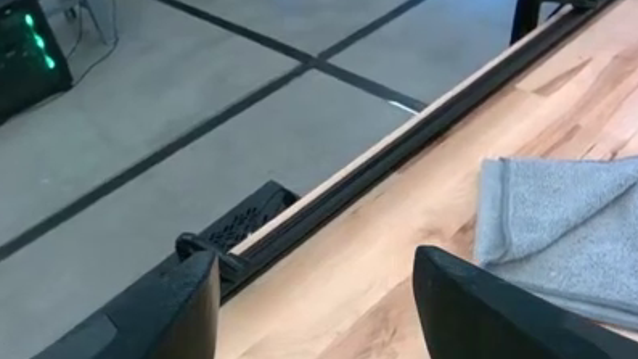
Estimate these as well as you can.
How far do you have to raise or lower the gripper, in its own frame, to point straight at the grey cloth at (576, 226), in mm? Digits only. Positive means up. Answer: -130
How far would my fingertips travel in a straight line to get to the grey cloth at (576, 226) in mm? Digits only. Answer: 415
